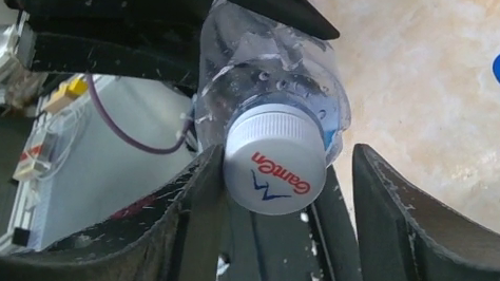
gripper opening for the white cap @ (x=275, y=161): 30 mm
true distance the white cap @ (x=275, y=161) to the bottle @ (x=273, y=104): 20 mm
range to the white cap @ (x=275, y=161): 133 mm
